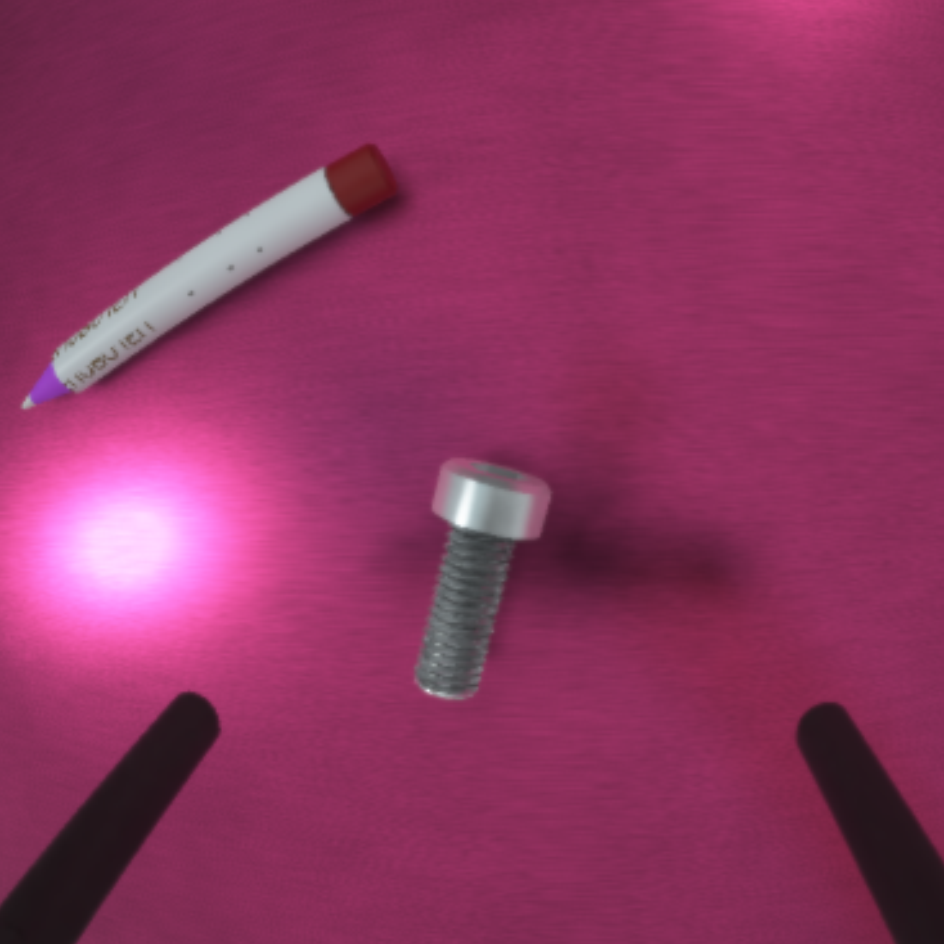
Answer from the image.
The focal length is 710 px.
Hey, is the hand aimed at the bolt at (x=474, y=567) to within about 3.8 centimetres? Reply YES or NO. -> YES
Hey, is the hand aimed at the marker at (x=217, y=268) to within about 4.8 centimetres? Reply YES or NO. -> NO
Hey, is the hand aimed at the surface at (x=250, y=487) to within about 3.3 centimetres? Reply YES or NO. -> NO
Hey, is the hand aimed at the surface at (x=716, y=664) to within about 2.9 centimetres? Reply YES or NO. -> NO
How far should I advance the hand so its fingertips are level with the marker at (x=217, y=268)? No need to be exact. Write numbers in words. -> six centimetres
